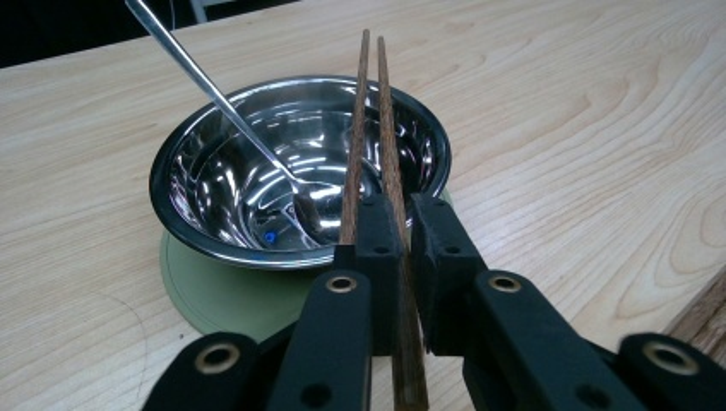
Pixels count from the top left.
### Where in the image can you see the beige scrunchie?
I can't answer that: there isn't a beige scrunchie in the photo.

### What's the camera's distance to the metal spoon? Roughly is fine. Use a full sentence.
From the viewpoint of this photo, the metal spoon is 20 centimeters away.

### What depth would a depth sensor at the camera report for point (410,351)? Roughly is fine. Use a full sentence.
The distance from the camera to point (410,351) comes out to 8 centimeters.

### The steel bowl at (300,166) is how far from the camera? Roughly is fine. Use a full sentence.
The camera depth at the steel bowl at (300,166) is 21 centimeters.

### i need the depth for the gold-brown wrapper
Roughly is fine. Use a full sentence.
I don't see the gold-brown wrapper anywhere in the frame.

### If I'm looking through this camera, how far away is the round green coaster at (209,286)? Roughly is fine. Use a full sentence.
The distance from the camera to the round green coaster at (209,286) comes out to 18 centimeters.

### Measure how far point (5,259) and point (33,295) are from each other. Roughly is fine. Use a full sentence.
The 3D distance between point (5,259) and point (33,295) comes to 4 centimeters.

